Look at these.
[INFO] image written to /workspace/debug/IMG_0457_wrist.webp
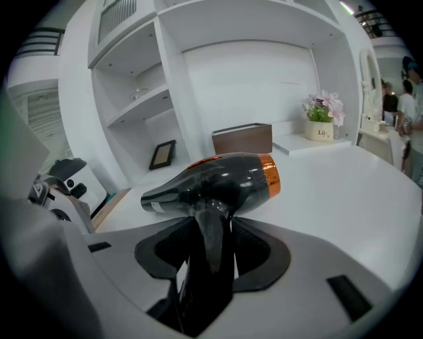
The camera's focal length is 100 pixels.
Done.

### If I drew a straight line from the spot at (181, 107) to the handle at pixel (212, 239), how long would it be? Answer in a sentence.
The distance separating the spot at (181, 107) and the handle at pixel (212, 239) is roughly 0.267 metres.

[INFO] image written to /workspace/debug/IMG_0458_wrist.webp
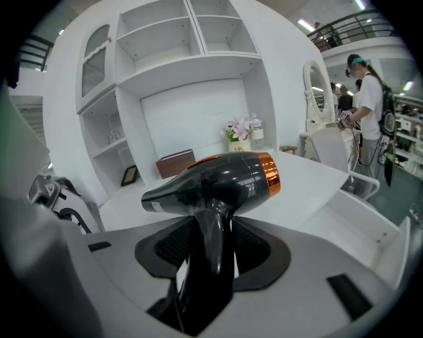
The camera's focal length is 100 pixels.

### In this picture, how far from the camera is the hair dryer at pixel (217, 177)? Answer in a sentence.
The hair dryer at pixel (217, 177) is at a depth of 0.105 metres.

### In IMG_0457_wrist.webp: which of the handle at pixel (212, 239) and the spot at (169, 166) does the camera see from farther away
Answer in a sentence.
Of the handle at pixel (212, 239) and the spot at (169, 166), the one sitting further away is the spot at (169, 166).

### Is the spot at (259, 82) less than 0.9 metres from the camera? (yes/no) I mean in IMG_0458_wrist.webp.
yes

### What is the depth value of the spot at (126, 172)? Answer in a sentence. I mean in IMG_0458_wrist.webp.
The range from the camera to the spot at (126, 172) is 0.572 metres.

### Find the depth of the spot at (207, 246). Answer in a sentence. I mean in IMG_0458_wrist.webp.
The spot at (207, 246) lies at roughly 0.082 metres from the camera.

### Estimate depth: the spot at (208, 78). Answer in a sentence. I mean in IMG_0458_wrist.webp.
The spot at (208, 78) lies at roughly 0.501 metres from the camera.

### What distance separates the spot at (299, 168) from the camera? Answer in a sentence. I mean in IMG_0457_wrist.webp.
Relative to the camera, the spot at (299, 168) sits at a depth of 0.208 metres.

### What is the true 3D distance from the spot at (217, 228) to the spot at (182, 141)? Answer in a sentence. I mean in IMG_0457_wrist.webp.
The real-world distance between the spot at (217, 228) and the spot at (182, 141) is approximately 0.469 metres.

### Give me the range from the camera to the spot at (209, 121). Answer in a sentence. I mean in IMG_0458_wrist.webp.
The photo places the spot at (209, 121) at a depth of 0.623 metres.

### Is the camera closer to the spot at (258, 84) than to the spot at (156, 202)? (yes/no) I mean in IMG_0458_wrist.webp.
no

